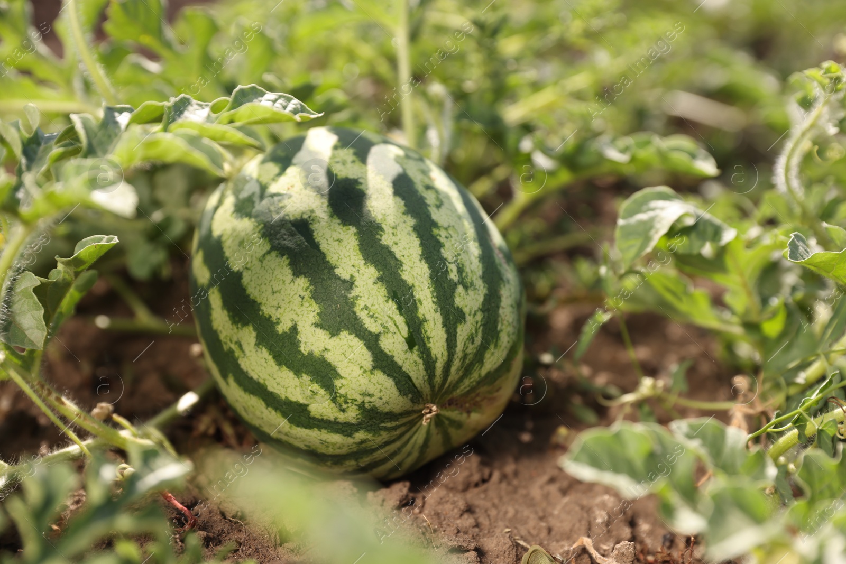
- What's the range from the camera to the green leaf at (632, 460)? Give it in centimeters. Round it. Don't use digits.
- thirty-eight centimetres
- What's the range from the camera to the lobed leaf at (660, 221)? Give it in centimeters. Round it. Don't use digits.
- fifty-five centimetres
- What's the range from the camera to the watermelon at (356, 303)? Give it in centimeters. Round it. Don't use digits.
- forty-nine centimetres
- What's the range from the camera to the point at (546, 370)? Give it in centimeters. Round it. Don't use digits.
- sixty-seven centimetres
- What's the range from the camera to the plant stem at (793, 167)? Give it in centimeters. Round it. Don't use digits.
- fifty-eight centimetres
- What's the range from the camera to the point at (734, 458)? Give it in centimeters. Round it. Don't use digits.
- thirty-nine centimetres
- What depth would a depth sensor at the camera report for the point at (372, 384)? Give it in centimeters. Round it. Don't use digits.
- forty-nine centimetres
